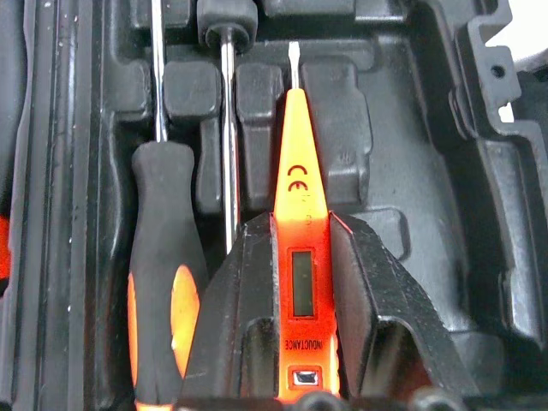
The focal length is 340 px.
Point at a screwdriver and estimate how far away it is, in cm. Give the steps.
Position in the image: (309, 361)
Edges: (274, 222), (328, 220)
Apparent size = √((328 − 274)² + (222 − 220)²) = 54 px
Actual size ≈ 1.5 cm
Distance = focal length × actual size / apparent size = 340 × 1.5 / 54 = 9.4 cm
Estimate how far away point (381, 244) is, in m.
0.081
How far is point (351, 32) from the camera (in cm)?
13.1
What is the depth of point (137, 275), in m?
0.096
